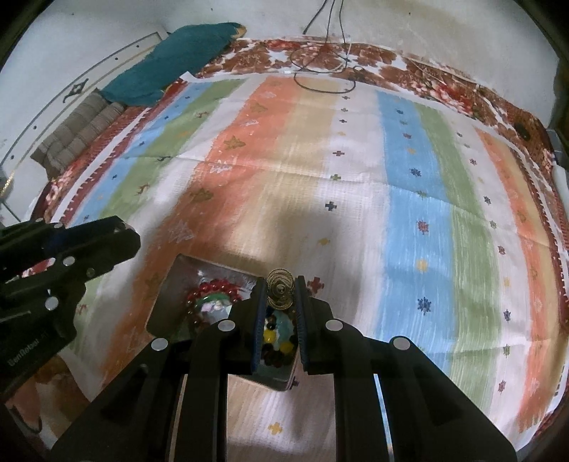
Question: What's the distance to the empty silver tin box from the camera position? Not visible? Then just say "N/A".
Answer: N/A

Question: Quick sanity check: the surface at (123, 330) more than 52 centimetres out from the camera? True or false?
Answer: false

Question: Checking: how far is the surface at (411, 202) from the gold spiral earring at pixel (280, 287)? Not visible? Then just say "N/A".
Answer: The gold spiral earring at pixel (280, 287) lies at a distance from the surface at (411, 202) of about 27.0 centimetres.

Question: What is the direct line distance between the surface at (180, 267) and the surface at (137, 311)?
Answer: The Euclidean distance from the surface at (180, 267) to the surface at (137, 311) measures 10.5 centimetres.

